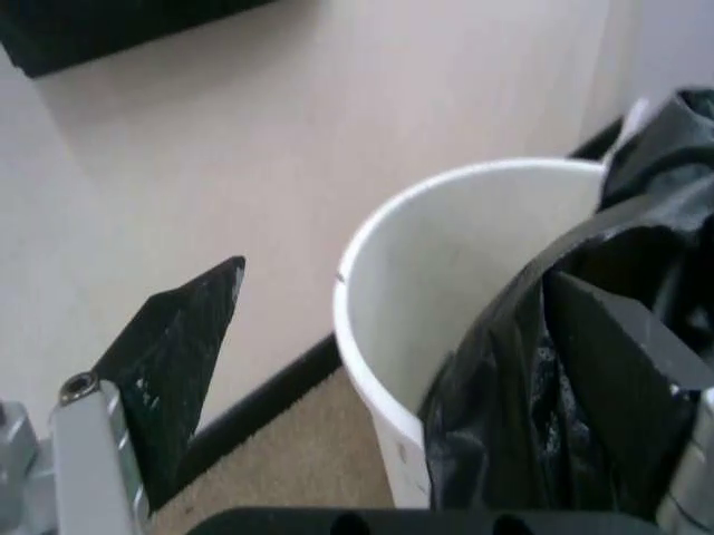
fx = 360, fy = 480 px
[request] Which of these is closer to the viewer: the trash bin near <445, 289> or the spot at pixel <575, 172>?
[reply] Of the trash bin near <445, 289> and the spot at pixel <575, 172>, the shallower in depth is the spot at pixel <575, 172>.
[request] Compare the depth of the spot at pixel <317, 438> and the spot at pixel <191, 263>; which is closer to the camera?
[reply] In the depth comparison of the spot at pixel <317, 438> and the spot at pixel <191, 263>, the closer one is the spot at pixel <191, 263>.
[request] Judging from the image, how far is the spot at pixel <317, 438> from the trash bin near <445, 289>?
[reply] Taking depth into account, the spot at pixel <317, 438> and the trash bin near <445, 289> are 26.4 cm apart.
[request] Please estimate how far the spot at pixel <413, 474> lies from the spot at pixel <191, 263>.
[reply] The spot at pixel <413, 474> and the spot at pixel <191, 263> are 32.8 cm apart.
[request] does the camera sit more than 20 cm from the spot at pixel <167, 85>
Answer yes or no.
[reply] Yes.
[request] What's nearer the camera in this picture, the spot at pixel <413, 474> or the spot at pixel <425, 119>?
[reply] When the spot at pixel <413, 474> and the spot at pixel <425, 119> are compared by distance to the camera, the closer is the spot at pixel <413, 474>.
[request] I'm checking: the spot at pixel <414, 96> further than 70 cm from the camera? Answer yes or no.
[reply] No.
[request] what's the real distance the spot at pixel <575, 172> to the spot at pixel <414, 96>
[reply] A string stretched from the spot at pixel <575, 172> to the spot at pixel <414, 96> would measure 27.2 cm.
